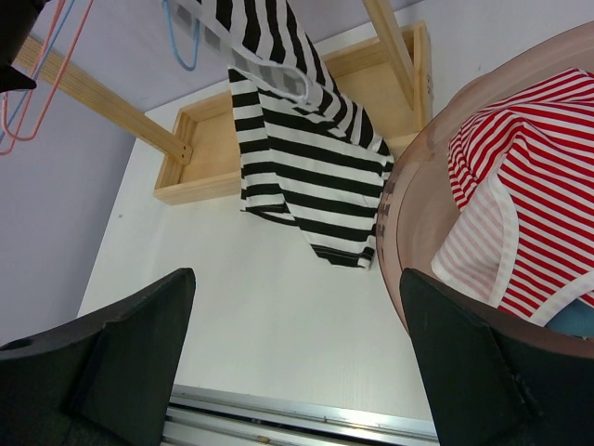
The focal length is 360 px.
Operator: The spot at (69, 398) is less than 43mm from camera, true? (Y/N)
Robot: N
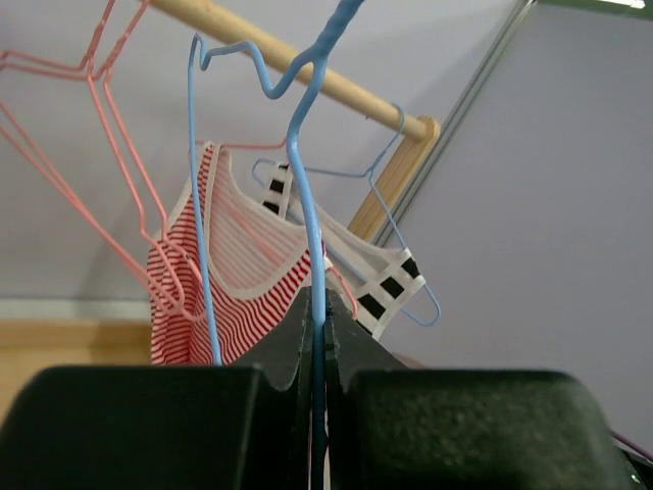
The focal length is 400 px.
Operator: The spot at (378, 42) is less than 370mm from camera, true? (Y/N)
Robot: N
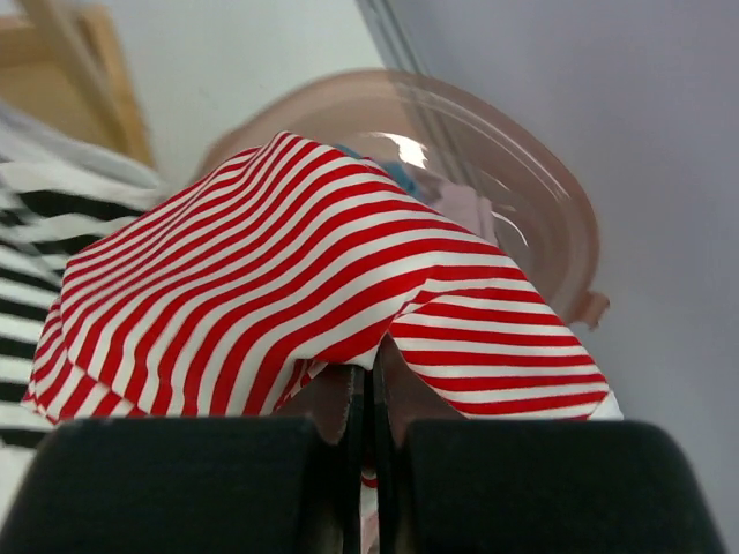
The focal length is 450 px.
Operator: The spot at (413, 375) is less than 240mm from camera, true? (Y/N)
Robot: Y
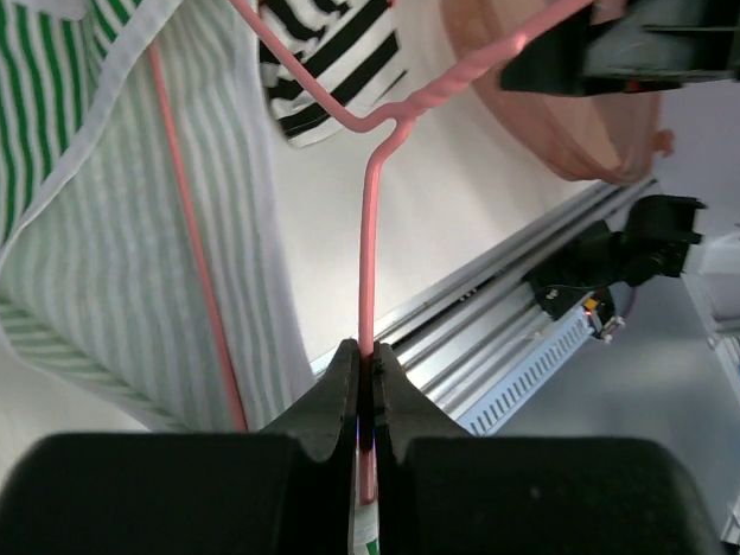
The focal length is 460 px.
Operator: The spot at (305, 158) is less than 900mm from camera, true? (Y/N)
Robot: Y
